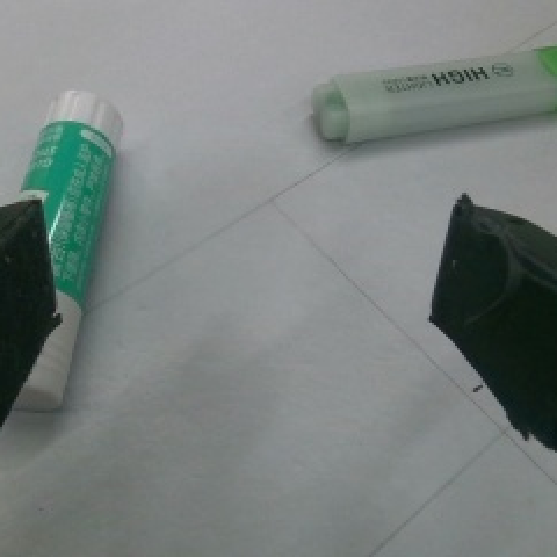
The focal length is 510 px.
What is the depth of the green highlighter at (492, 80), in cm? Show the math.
Real size ≈ 2.1 cm
Edge pixels: (489, 60), (498, 119)
Size in the image = √((498 - 489)² + (119 - 60)²) = 60 px
Distance = focal length × real size / size in the image = 510 × 2.1 / 60 = 17.9 cm
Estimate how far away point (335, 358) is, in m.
0.137
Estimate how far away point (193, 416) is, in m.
0.131
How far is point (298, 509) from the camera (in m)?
0.119
